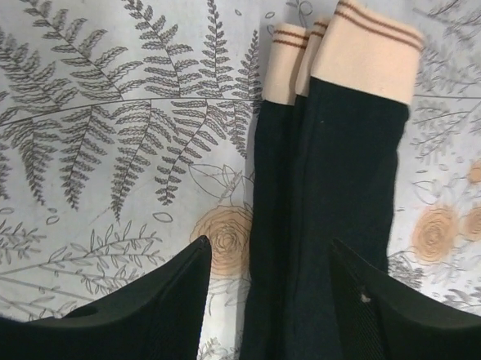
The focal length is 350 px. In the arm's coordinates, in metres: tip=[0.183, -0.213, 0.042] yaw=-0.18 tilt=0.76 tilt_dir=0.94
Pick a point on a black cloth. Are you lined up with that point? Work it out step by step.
Black cloth: at (352, 130)
Where the gripper would land if lowered straight down: (242, 221)
Error right in the image ≈ 0.044 m
Error up in the image ≈ 0.047 m
Image right, in the arm's axes = (cos(yaw), sin(yaw)) = (cos(-0.18), sin(-0.18)) = (0.984, -0.179)
Image up, in the arm's axes = (-sin(yaw), cos(yaw)) = (0.179, 0.984)
Move = error right · image right + error up · image up = 0.044 · (0.984, -0.179) + 0.047 · (0.179, 0.984) = (0.052, 0.038) m
Target = tip + move = (0.183, -0.213) + (0.052, 0.038) = (0.235, -0.175) m
Length of the move = √(0.052² + 0.038²) = 0.064 m
Lined up (within 0.02 m)? 0.064 ≥ 0.02, so no
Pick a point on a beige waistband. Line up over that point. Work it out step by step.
Beige waistband: at (369, 52)
Where the gripper would land if lowered straight down: (242, 221)
Error right in the image ≈ 0.050 m
Error up in the image ≈ 0.081 m
Image right, in the arm's axes = (cos(yaw), sin(yaw)) = (cos(-0.18), sin(-0.18)) = (0.984, -0.179)
Image up, in the arm's axes = (-sin(yaw), cos(yaw)) = (0.179, 0.984)
Move = error right · image right + error up · image up = 0.050 · (0.984, -0.179) + 0.081 · (0.179, 0.984) = (0.064, 0.071) m
Target = tip + move = (0.183, -0.213) + (0.064, 0.071) = (0.247, -0.142) m
Length of the move = √(0.064² + 0.071²) = 0.096 m
Already lined up (within 0.02 m)? 0.096 ≥ 0.02, so no
